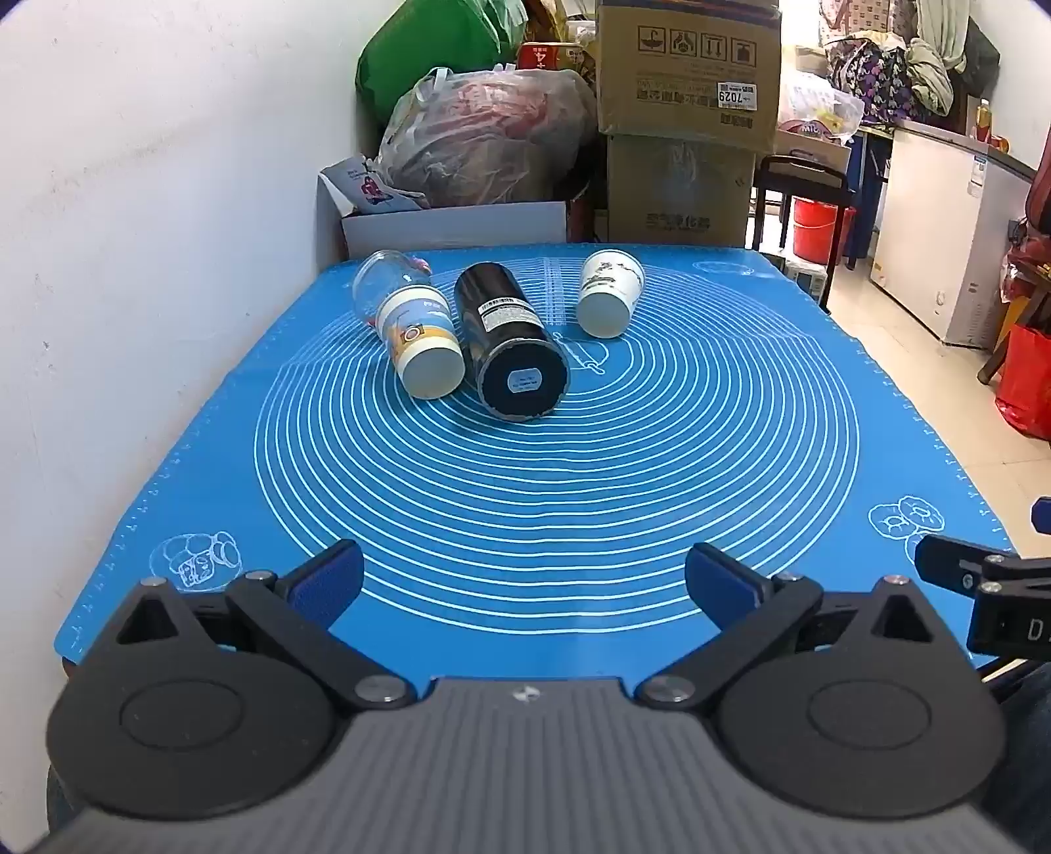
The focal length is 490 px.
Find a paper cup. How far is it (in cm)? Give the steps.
Pixel: (609, 295)
Opposite edges: (580, 288), (638, 300)
Apparent size = sqrt((638 - 580)^2 + (300 - 288)^2) = 59 px
Real size: about 5.7 cm
Depth = focal length * real size / apparent size = 490 * 5.7 / 59 = 47.3 cm
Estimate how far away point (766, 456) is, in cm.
32.4
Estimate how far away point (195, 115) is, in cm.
35.2
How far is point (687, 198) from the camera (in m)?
0.713
